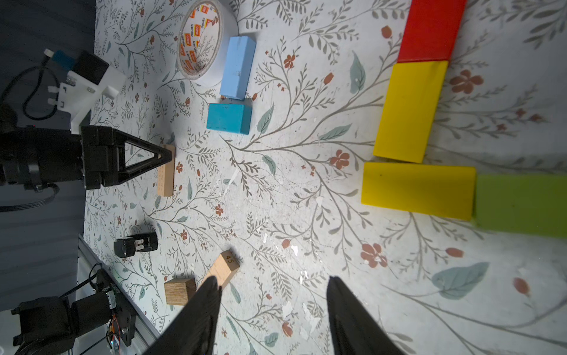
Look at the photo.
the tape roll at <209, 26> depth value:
0.27 metres
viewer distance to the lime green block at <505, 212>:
0.11 metres
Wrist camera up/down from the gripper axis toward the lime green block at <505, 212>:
up
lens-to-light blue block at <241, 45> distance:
0.22 metres
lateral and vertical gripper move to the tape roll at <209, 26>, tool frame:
left 0.09 metres; up 0.13 metres
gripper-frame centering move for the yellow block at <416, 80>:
right 0.09 metres; up 0.08 metres
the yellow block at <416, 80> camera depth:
0.13 metres
